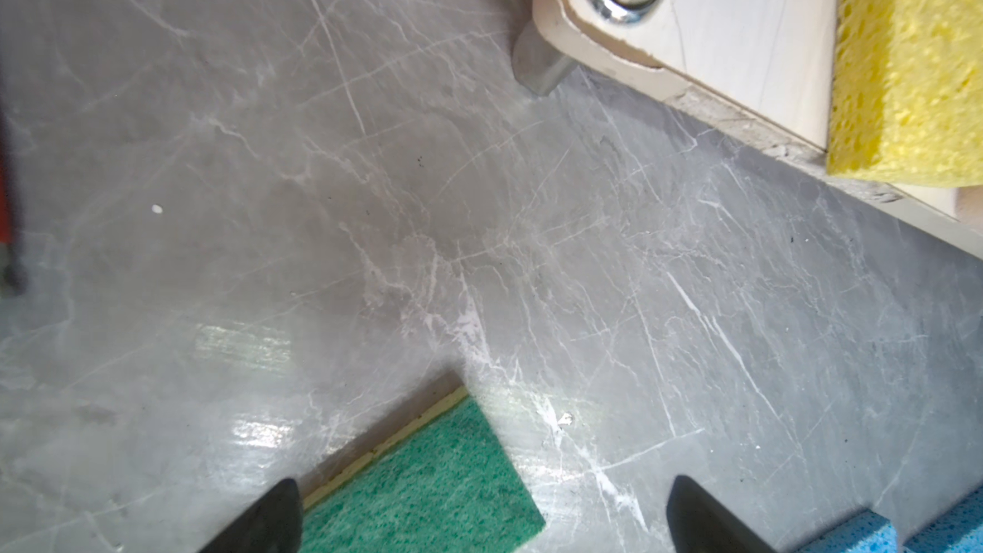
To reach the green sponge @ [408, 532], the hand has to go left.
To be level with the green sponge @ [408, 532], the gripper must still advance 1.2 in.
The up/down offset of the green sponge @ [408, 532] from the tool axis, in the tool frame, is 2.5 in down.
